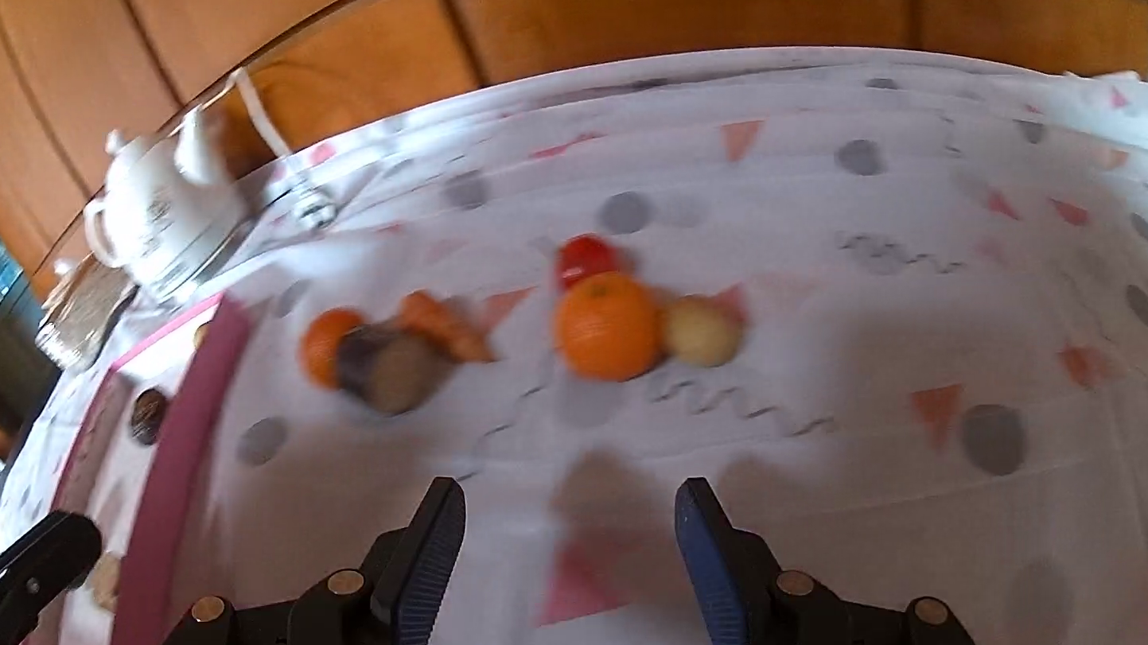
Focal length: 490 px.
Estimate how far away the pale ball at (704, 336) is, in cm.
18.2
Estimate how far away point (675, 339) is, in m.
0.169
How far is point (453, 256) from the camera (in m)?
0.263
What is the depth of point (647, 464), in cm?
15.7
